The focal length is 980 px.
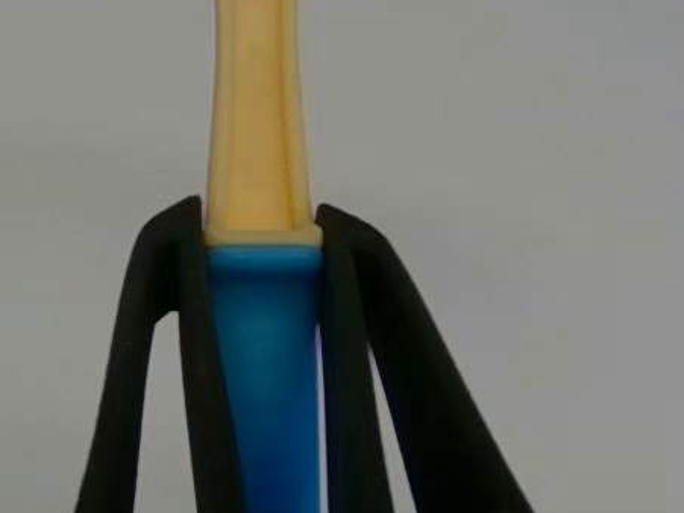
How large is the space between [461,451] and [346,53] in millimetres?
288

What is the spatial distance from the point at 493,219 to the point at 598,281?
1.55 inches

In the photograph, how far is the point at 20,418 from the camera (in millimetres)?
327

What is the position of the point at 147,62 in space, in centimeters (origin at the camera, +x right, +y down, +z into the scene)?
(-7.4, -7.3, 36.4)

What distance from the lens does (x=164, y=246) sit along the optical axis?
0.112 meters

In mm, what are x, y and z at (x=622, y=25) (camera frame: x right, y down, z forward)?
(97, -81, 365)

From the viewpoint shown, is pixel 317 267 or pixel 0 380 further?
pixel 0 380

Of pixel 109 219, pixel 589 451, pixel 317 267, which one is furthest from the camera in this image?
pixel 109 219

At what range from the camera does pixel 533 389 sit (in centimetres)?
32.9

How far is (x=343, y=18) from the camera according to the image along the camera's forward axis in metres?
0.367

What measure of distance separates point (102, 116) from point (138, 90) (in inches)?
0.66

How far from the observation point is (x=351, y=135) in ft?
1.162

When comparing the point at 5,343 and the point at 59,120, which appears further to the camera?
the point at 59,120

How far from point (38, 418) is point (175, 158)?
0.344 feet

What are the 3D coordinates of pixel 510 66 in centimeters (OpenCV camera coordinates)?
(5.8, -6.7, 36.1)

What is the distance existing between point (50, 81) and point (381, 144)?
127mm

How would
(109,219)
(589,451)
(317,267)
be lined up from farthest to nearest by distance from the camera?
(109,219)
(589,451)
(317,267)

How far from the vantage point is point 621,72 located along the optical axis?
0.360m

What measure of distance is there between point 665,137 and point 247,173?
0.867ft

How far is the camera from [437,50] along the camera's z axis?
0.363 meters

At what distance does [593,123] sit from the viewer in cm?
35.5

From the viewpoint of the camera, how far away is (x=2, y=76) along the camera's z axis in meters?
0.363

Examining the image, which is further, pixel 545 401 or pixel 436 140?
pixel 436 140
